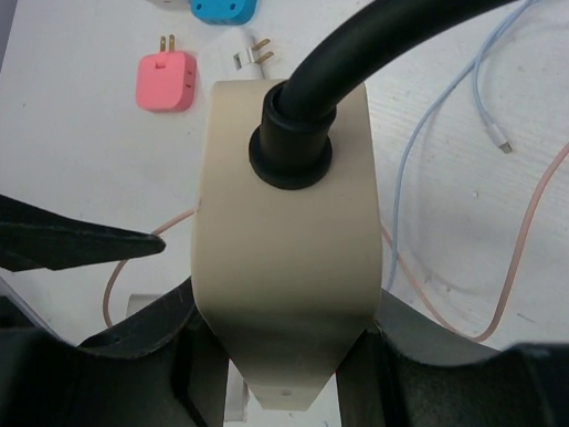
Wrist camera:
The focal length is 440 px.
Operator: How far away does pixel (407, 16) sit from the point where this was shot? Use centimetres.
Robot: Roughly 5.6 centimeters.
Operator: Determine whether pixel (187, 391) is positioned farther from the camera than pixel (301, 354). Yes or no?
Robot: no
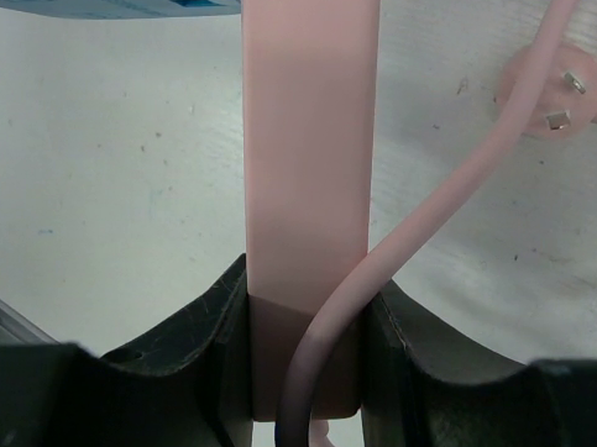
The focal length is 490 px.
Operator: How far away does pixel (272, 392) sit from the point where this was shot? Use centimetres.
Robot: Roughly 11.8 centimeters.
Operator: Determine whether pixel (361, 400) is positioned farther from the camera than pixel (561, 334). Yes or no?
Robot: no
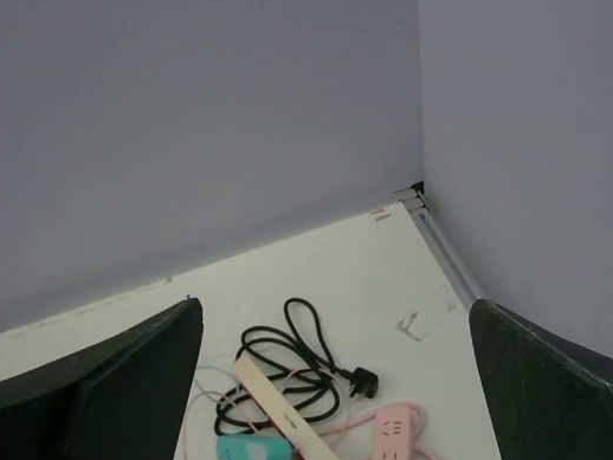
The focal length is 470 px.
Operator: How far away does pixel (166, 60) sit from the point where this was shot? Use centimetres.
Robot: Roughly 63.2 centimeters.
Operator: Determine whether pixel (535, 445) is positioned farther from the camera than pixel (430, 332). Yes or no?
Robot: no
